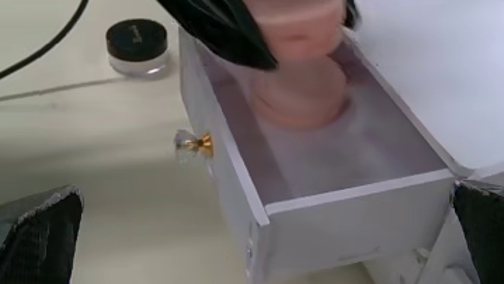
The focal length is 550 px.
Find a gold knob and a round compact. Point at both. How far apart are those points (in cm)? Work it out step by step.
Gold knob: at (188, 145), depth ≈ 28.5 cm
Round compact: at (136, 42), depth ≈ 47.3 cm
Difference across the image ≈ 10.6 cm
Depth difference = 47.3 - 28.5 = 18.8 cm
Straight-line distance = √(difference across the image² + depth difference²) = √(10.6² + 18.8²) = 21.6 cm
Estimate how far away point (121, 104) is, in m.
0.45
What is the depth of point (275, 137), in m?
0.29
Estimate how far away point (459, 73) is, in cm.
27.6
